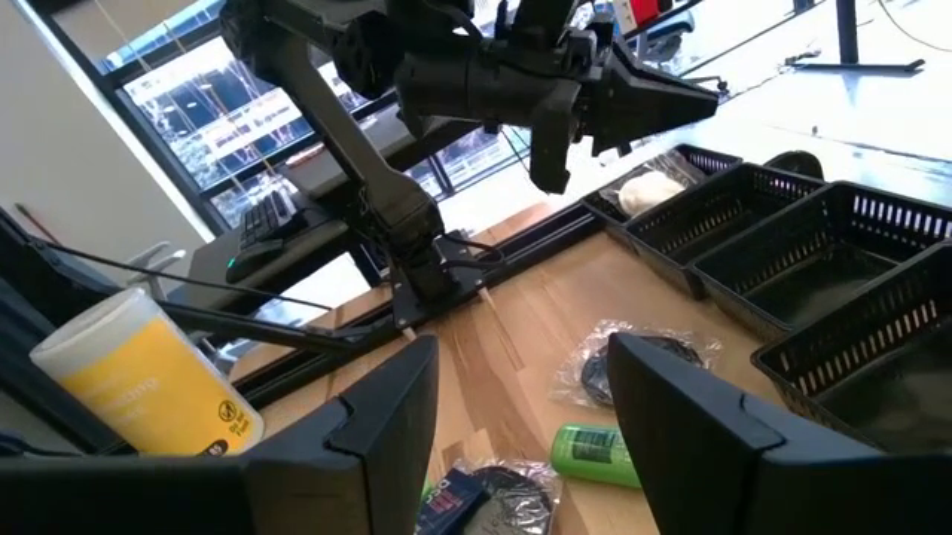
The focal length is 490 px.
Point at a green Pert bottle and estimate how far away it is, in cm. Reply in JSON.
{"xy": [589, 455], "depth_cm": 33.1}
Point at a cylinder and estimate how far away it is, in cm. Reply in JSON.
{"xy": [121, 357], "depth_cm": 44.7}
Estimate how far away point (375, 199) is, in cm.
55.0
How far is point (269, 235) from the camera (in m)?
0.98
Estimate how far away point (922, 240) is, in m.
0.36
